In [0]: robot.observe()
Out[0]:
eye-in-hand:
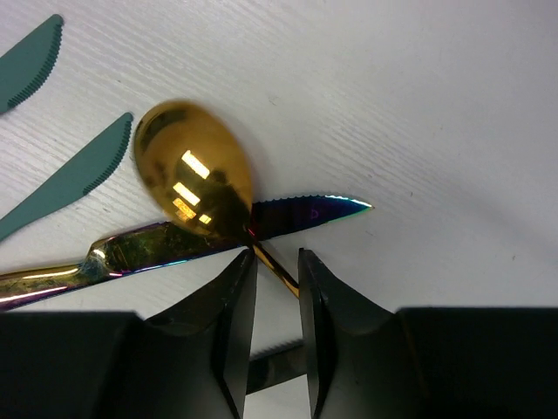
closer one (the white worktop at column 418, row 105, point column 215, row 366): point column 215, row 366
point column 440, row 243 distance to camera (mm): 148
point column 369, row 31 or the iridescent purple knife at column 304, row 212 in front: point column 369, row 31
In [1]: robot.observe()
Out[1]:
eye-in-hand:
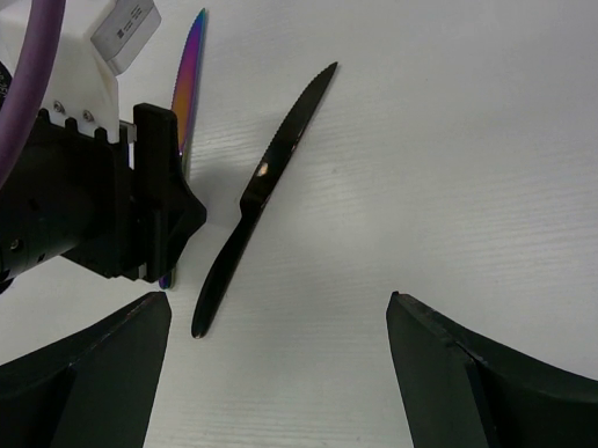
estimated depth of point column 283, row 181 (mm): 320
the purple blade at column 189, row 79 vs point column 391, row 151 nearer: point column 391, row 151
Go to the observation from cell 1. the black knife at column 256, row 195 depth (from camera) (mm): 322
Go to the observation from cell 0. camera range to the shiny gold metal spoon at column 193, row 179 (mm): 126
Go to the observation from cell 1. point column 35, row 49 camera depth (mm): 125
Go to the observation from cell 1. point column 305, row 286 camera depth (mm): 308
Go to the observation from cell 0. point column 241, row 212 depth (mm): 134
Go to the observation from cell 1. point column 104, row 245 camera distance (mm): 241
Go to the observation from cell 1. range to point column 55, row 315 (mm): 366
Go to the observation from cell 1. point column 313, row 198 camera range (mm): 312
